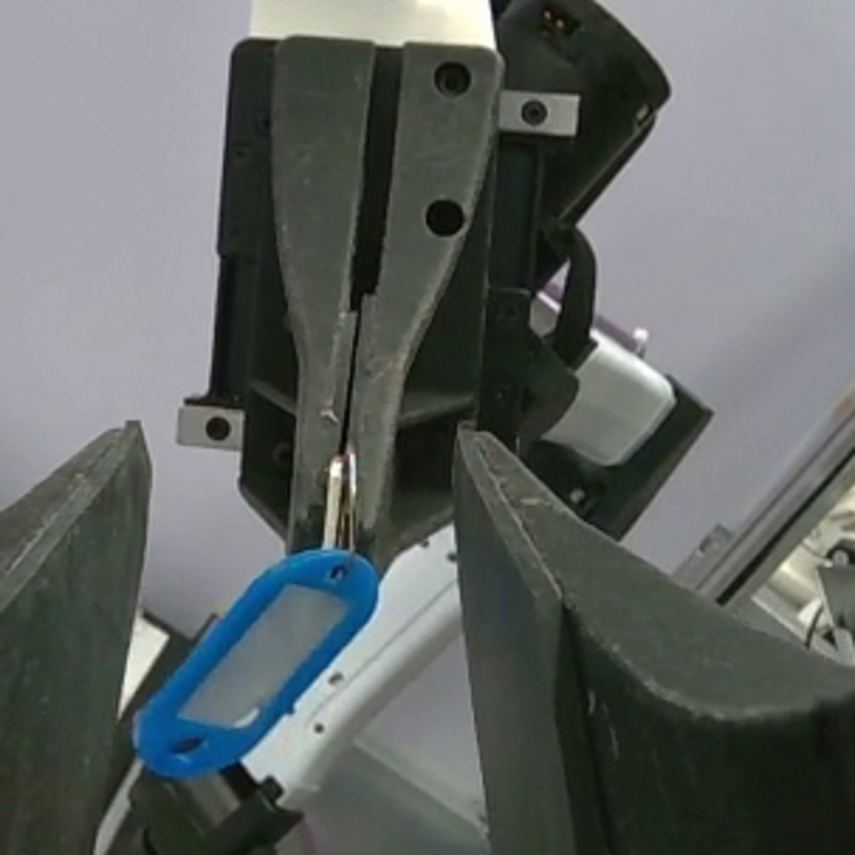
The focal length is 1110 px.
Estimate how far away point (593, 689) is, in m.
0.072
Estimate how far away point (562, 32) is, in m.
0.316
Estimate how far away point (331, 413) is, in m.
0.188
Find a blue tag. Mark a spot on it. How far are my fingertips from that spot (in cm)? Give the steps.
Where the fingertips would meet: at (298, 460), depth ≈ 14.9 cm
Blue tag: at (261, 658), depth ≈ 16.5 cm
Ahead = object depth - fingertip depth = 16.5 - 14.9 = 1.6 cm
Right of the fingertips ≈ -0.6 cm
Down from the fingertips ≈ 3.2 cm
Straight-line distance = sqrt(ahead^2 + right^2 + down^2) = sqrt(1.6^2 + (-0.6)^2 + 3.2^2) = 3.6 cm
